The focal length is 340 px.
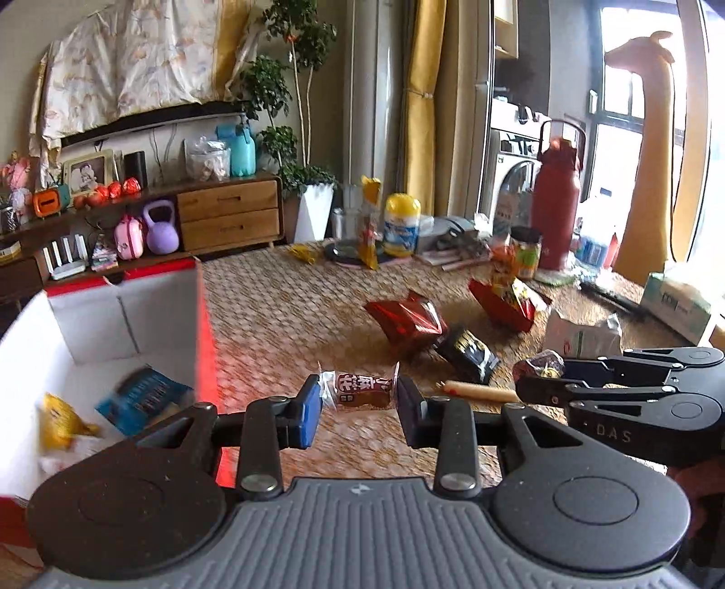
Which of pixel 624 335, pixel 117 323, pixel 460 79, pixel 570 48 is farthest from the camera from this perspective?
pixel 570 48

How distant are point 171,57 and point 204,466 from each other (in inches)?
70.36

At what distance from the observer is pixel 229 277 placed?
0.521 m

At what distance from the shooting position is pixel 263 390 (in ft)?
1.007

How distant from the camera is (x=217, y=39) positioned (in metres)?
1.187

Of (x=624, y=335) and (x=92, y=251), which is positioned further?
(x=92, y=251)

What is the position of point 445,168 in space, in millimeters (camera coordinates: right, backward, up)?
(427, -1555, 658)

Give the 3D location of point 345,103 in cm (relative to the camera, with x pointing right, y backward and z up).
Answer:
(-6.9, -151.6, 100.9)

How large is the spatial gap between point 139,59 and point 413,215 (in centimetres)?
156.3

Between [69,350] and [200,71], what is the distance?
61.80 inches

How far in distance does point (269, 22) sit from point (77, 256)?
1.506 metres

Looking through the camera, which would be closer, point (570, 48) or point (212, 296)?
point (212, 296)

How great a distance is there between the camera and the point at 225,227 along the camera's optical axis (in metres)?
1.480

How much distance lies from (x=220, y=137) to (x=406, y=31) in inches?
43.07

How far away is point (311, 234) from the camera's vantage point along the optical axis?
1704 mm

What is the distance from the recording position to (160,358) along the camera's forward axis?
331 millimetres

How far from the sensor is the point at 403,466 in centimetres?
23.7

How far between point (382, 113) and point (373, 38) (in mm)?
405

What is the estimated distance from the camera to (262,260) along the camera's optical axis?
1.897ft

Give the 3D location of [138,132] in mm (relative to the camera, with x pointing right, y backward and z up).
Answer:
(-1138, -1318, 870)

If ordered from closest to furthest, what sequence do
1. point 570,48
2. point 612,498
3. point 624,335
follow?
point 612,498
point 624,335
point 570,48

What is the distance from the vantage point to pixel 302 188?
5.023 feet

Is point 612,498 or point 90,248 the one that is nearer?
point 612,498
